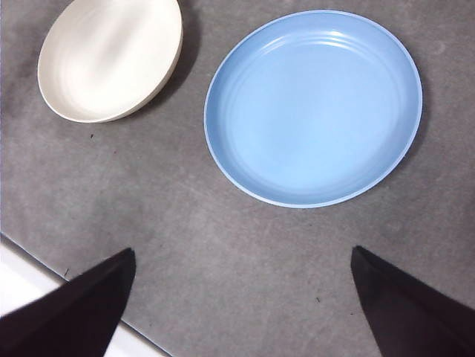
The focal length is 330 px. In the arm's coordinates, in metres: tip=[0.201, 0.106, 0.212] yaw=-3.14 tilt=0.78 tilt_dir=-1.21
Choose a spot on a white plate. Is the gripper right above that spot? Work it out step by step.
White plate: at (109, 55)
Where the gripper would land: (313, 282)
Error right in the image ≈ -0.231 m
Error up in the image ≈ 0.268 m
Image right, in the arm's axes = (cos(yaw), sin(yaw)) = (cos(-3.14), sin(-3.14)) = (-1.000, -0.002)
Image up, in the arm's axes = (-sin(yaw), cos(yaw)) = (0.002, -1.000)
Move = error right * image right + error up * image up = -0.231 * (-1.000, -0.002) + 0.268 * (0.002, -1.000) = (0.232, -0.268) m
Target = tip + move = (0.201, 0.106) + (0.232, -0.268) = (0.433, -0.162) m
Distance to move = sqrt(0.232^2 + (-0.268)^2) = 0.354 m
Lined up (within 0.02 m)? 0.354 >= 0.02, so no
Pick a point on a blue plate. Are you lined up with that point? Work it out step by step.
Blue plate: at (314, 104)
Where the gripper would land: (313, 282)
Error right in the image ≈ 0.012 m
Error up in the image ≈ 0.170 m
Image right, in the arm's axes = (cos(yaw), sin(yaw)) = (cos(-3.14), sin(-3.14)) = (-1.000, -0.002)
Image up, in the arm's axes = (-sin(yaw), cos(yaw)) = (0.002, -1.000)
Move = error right * image right + error up * image up = 0.012 * (-1.000, -0.002) + 0.170 * (0.002, -1.000) = (-0.012, -0.170) m
Target = tip + move = (0.201, 0.106) + (-0.012, -0.170) = (0.189, -0.064) m
Distance to move = sqrt((-0.012)^2 + (-0.170)^2) = 0.170 m
Lined up (within 0.02 m)? 0.170 >= 0.02, so no
